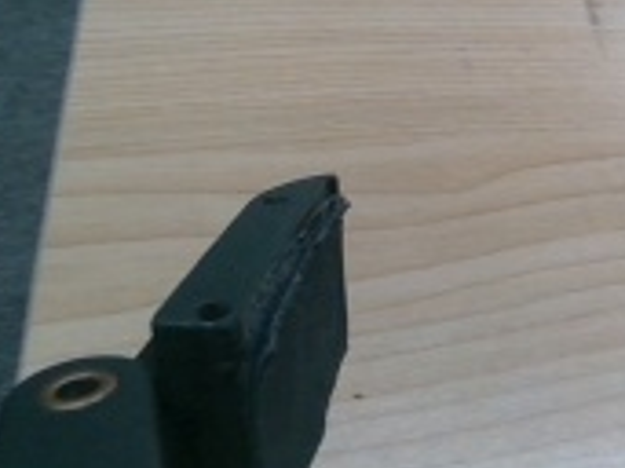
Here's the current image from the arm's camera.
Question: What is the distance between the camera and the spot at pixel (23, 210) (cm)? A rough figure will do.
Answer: 94 cm

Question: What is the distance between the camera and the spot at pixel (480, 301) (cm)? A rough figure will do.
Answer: 18 cm

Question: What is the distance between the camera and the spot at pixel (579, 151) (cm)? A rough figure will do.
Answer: 20 cm

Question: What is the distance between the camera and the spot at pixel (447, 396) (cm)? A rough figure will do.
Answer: 17 cm

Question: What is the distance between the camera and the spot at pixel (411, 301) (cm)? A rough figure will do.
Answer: 18 cm

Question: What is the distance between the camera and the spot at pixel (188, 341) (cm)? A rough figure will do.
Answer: 7 cm

